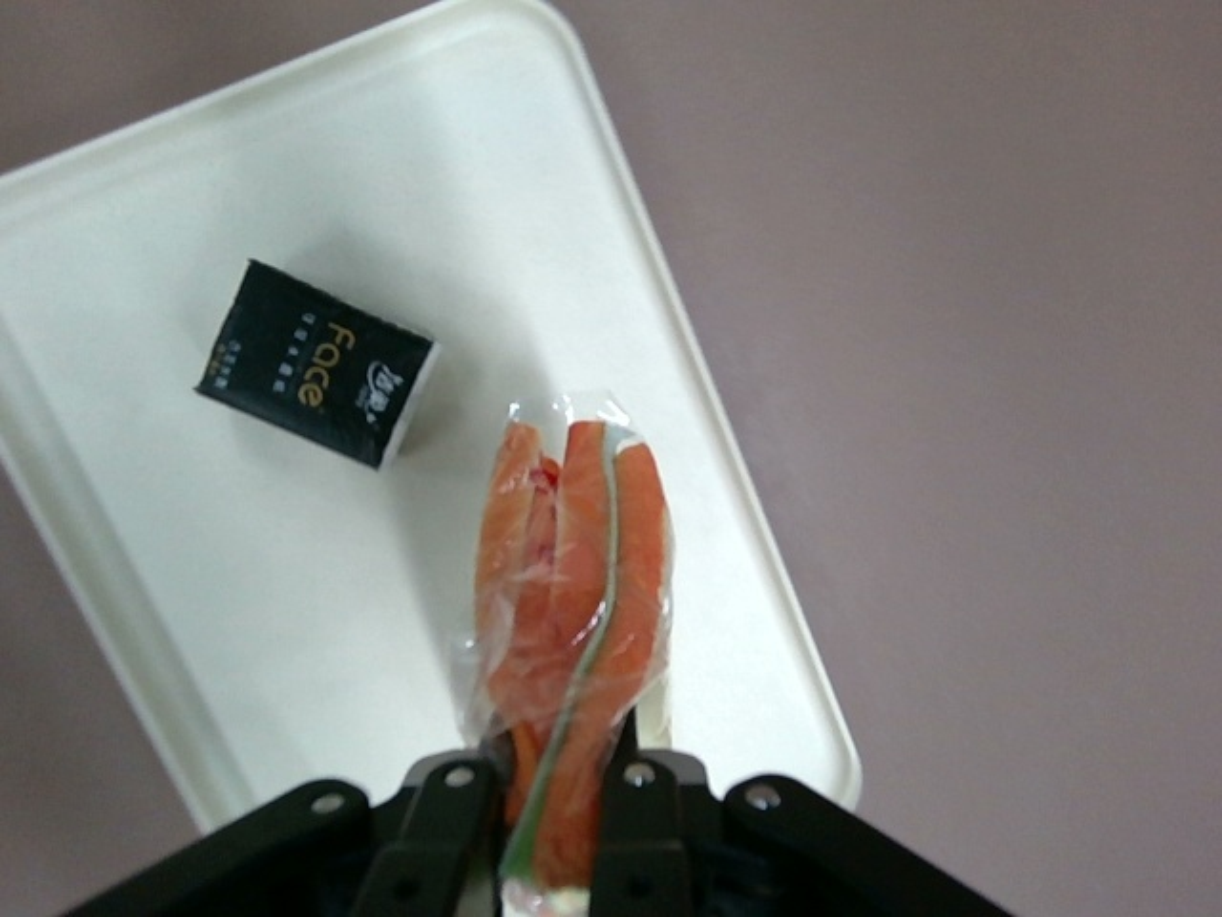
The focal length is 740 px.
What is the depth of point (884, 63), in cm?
30.5
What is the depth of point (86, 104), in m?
0.282
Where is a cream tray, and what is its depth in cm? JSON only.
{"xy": [189, 230], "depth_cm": 28.9}
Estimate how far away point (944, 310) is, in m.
0.318
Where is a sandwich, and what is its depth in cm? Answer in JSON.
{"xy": [571, 595], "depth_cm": 14.0}
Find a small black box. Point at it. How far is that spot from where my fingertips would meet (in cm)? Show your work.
Where the fingertips would meet: pixel (573, 712), depth ~ 15.5 cm
Small black box: pixel (316, 390), depth ~ 26.8 cm
Ahead = object depth - fingertip depth = 26.8 - 15.5 = 11.3 cm
Right of the fingertips ~ -10.1 cm
Down from the fingertips ~ -7.8 cm
Distance = sqrt(ahead**2 + right**2 + down**2) = sqrt(11.3**2 + (-10.1)**2 + (-7.8)**2) = 17.0 cm
